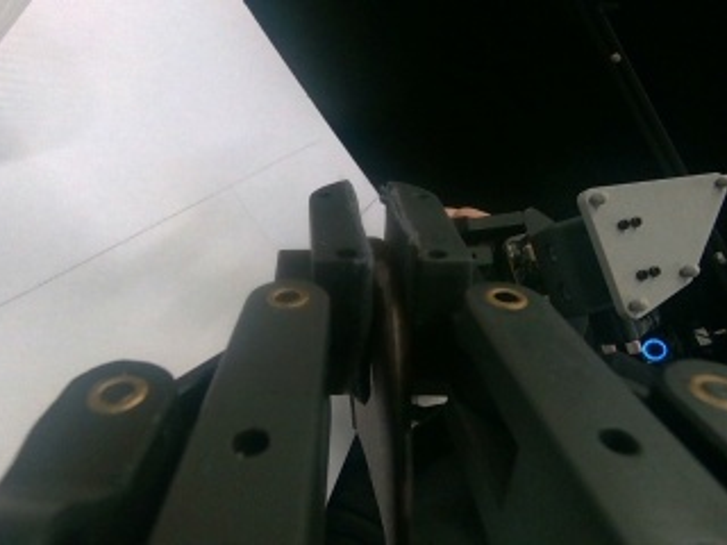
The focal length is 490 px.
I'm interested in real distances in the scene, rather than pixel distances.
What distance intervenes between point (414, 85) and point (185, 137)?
834 millimetres

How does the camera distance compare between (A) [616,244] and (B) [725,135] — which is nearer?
(A) [616,244]

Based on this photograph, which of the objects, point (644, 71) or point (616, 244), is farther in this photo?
point (644, 71)

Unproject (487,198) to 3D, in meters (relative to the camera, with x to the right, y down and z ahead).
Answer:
(0.284, -0.171, 1.156)

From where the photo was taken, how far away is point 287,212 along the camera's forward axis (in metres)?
0.426

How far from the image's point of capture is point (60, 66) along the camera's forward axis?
291mm

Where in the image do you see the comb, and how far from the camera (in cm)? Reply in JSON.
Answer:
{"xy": [389, 387], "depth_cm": 9.0}

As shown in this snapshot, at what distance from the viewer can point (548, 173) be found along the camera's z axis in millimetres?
1119

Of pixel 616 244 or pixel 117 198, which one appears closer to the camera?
pixel 616 244

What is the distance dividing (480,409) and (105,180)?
27.6 cm

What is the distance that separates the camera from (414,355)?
9.0 centimetres

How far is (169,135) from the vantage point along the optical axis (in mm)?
346

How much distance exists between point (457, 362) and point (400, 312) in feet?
0.047

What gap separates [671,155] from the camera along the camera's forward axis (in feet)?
3.490

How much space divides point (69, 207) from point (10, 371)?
95 mm

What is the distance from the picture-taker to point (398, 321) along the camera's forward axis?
0.091m

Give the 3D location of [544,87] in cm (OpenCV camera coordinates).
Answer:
(38.3, -39.4, 106.8)

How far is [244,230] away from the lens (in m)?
0.365
